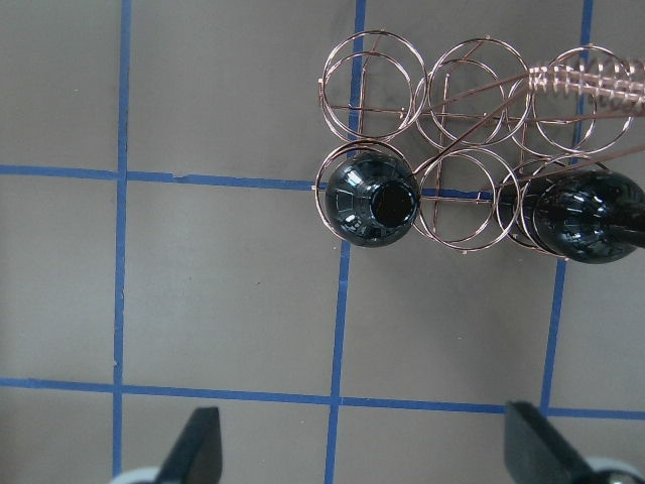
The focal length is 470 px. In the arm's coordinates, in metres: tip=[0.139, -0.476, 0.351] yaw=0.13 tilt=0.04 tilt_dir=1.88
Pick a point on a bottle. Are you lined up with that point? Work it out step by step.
Bottle: at (373, 196)
Spot straight below the gripper: (339, 277)
Gap right in the picture ≈ 0.013 m
Gap up in the picture ≈ 0.078 m
Picture right, in the arm's axes = (cos(yaw), sin(yaw)) = (cos(0.13), sin(0.13)) = (0.992, 0.130)
Picture up, in the arm's axes = (-sin(yaw), cos(yaw)) = (-0.130, 0.992)
Move = gap right × picture right + gap up × picture up = 0.013 × (0.992, 0.130) + 0.078 × (-0.130, 0.992) = (0.003, 0.079) m
New position = tip + move = (0.139, -0.476) + (0.003, 0.079) = (0.142, -0.397) m
Distance to move = √(0.003² + 0.079²) = 0.079 m
Lined up (within 0.02 m)? 0.079 ≥ 0.02, so no
